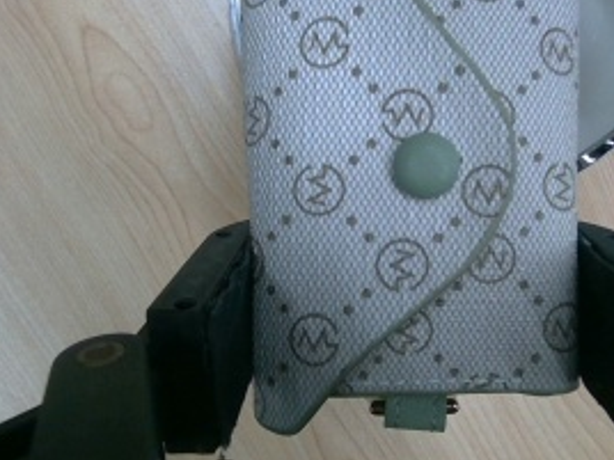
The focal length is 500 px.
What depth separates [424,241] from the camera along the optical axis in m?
0.080

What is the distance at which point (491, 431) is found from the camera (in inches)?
9.37

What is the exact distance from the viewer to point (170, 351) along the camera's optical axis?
70mm

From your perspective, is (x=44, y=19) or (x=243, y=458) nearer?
(x=44, y=19)

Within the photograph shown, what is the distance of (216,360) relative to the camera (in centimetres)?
7.2

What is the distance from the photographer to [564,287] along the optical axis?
80 mm

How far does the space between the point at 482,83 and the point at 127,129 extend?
16.5cm

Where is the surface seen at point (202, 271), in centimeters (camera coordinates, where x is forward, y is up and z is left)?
(8.0, -0.6, 1.6)

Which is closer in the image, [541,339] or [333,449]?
[541,339]

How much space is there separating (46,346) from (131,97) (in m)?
0.104

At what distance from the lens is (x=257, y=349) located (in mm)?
88

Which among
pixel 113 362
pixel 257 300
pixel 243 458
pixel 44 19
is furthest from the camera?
pixel 243 458

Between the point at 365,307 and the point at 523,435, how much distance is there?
0.681 ft

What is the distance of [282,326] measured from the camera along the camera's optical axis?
86 mm

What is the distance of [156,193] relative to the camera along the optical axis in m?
0.211

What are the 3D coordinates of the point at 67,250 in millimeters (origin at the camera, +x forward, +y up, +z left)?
(208, -8, 93)

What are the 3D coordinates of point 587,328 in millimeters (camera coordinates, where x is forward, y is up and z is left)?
(80, -17, -48)

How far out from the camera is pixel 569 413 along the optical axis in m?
0.243

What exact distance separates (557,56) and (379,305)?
2.00 inches

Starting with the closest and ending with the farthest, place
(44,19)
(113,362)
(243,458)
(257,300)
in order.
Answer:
(113,362) → (257,300) → (44,19) → (243,458)

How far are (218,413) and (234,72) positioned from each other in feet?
0.548

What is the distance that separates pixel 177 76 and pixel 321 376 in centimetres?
16.1
